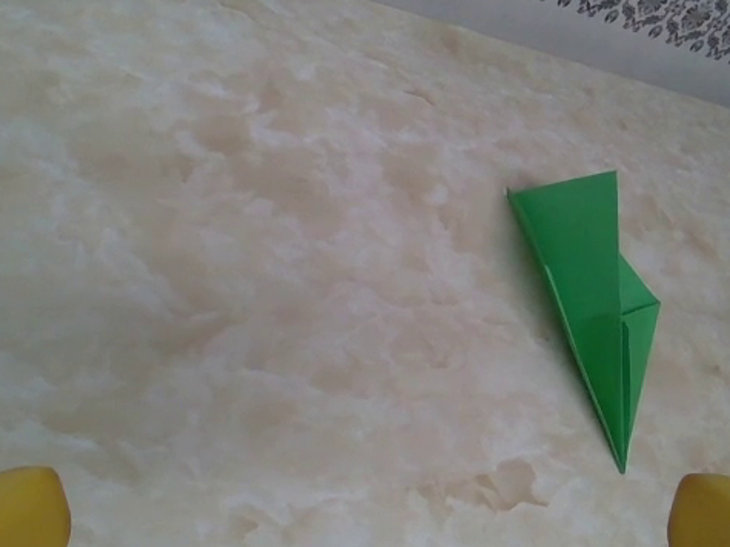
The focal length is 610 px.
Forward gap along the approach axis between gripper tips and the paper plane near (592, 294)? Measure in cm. 28.2 cm
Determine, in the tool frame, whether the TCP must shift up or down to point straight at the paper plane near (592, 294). Down
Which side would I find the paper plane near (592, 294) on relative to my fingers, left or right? Right
